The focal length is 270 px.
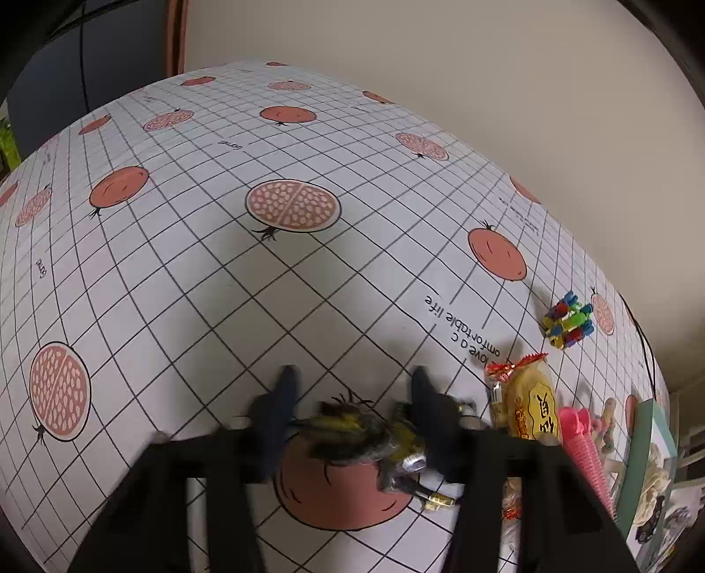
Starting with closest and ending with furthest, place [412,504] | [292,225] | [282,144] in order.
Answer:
[412,504], [292,225], [282,144]

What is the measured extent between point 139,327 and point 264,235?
0.320 ft

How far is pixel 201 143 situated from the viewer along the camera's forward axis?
0.208 metres

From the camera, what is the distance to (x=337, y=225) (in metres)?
0.185

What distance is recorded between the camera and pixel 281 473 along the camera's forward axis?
0.338 ft

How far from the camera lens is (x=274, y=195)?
18.8cm

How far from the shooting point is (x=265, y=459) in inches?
2.57

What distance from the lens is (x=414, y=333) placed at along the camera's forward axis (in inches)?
6.17

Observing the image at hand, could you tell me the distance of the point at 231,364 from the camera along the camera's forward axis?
123 millimetres

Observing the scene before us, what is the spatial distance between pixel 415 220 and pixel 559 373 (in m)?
0.179

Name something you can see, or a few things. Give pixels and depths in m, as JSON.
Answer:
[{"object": "plain cream wall", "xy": [485, 88], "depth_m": 0.305}, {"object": "yellow snack packet", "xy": [531, 408], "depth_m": 0.120}]

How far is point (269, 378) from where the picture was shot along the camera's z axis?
125 millimetres

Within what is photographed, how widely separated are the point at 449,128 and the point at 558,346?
40.9 centimetres

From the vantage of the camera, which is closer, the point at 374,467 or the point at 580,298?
the point at 374,467

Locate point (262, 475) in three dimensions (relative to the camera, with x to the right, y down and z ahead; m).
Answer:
(-0.025, 0.049, 0.062)

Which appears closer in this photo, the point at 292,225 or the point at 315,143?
the point at 292,225

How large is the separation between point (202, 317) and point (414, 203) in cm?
18.9

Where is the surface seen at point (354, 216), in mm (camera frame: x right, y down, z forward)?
(2, -64, 194)
